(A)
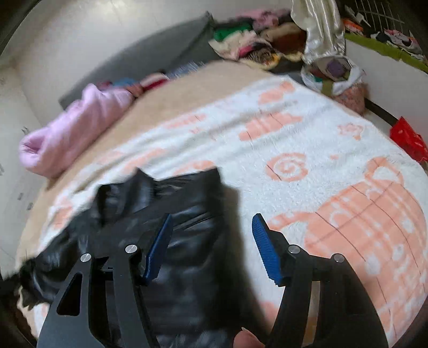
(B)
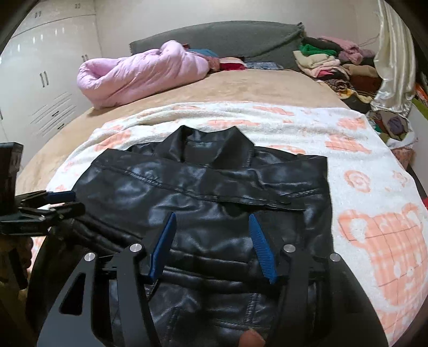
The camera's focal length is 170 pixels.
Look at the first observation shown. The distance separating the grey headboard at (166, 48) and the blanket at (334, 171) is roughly 187.4 cm.
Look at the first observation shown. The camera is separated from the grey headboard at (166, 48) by 131.1 cm.
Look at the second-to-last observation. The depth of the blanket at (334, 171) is 19.8 cm.
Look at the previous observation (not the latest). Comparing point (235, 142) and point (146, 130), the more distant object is point (146, 130).
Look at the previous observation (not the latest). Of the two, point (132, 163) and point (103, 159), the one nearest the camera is point (132, 163).
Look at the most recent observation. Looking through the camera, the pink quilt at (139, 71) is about 72.9 cm away.
